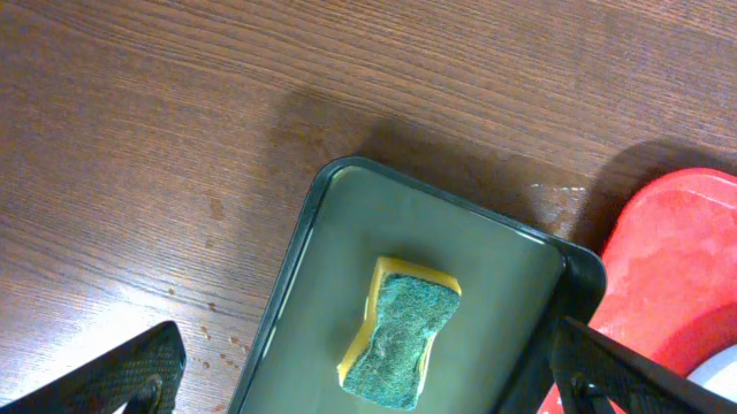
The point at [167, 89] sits 24.2 cm from the camera.
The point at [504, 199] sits 25.6 cm from the camera.
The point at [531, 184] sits 25.4 cm from the camera.
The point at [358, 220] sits 25.7 cm from the camera.
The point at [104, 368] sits 6.9 cm from the camera.
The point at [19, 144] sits 24.7 cm from the camera.
